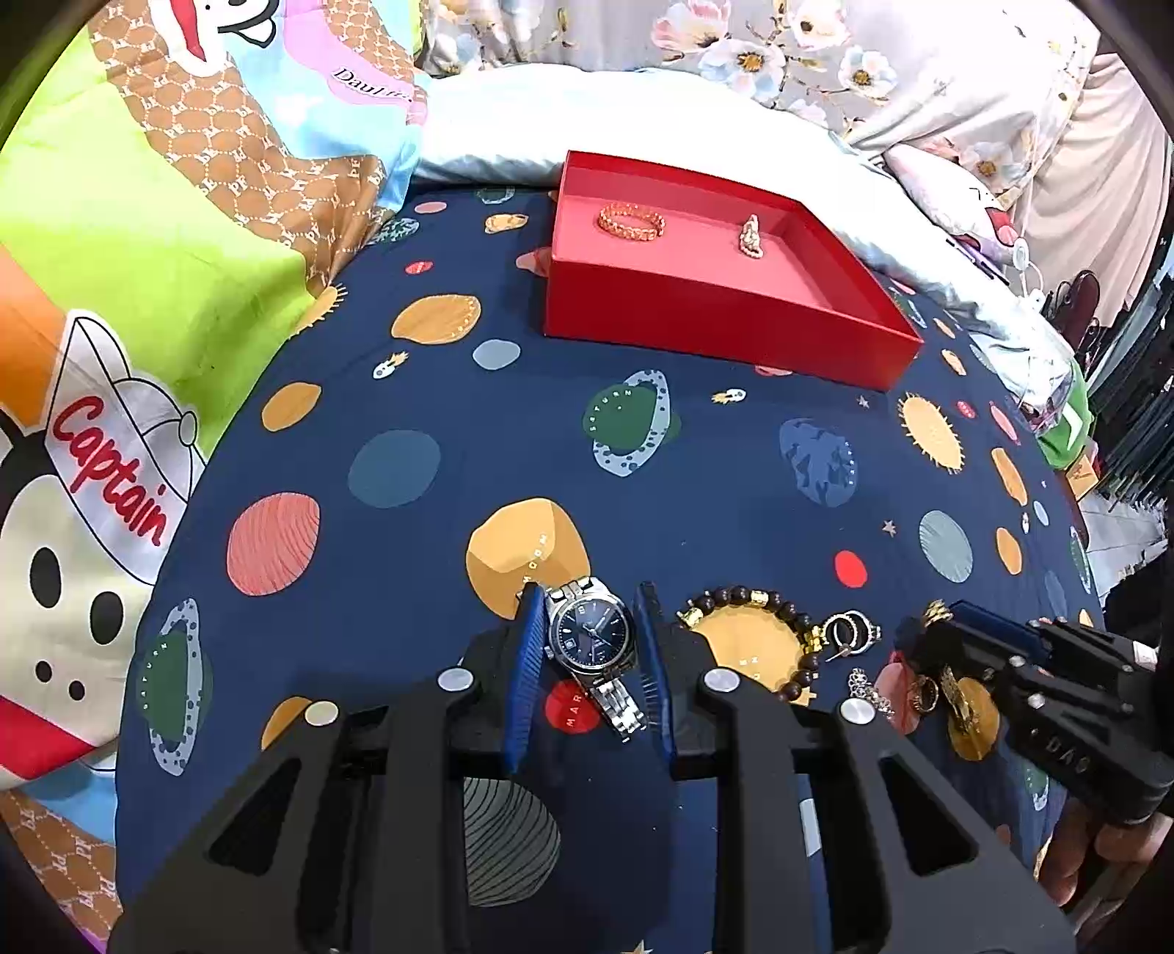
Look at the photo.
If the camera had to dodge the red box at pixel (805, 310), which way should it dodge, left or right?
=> Left.
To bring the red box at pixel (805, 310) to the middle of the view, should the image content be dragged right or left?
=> Left.
